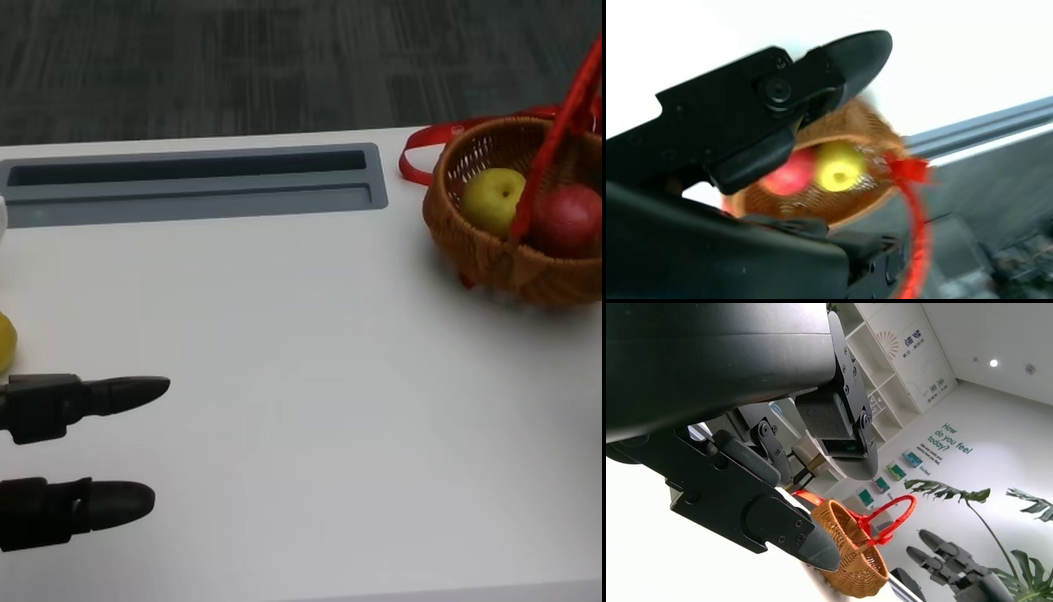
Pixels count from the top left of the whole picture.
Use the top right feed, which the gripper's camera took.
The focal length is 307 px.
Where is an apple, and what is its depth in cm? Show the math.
Pixel: (787, 173)
Endpoints: (772, 192), (814, 158)
Span in pixels = sqrt((814 - 772)**2 + (192 - 158)**2) = 54 px
Physical span ~ 6.3 cm
Distance = focal length * physical span / span in pixels = 307 * 6.3 / 54 = 35.8 cm
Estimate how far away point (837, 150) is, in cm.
36.7
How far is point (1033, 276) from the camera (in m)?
3.21
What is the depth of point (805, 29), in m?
0.26
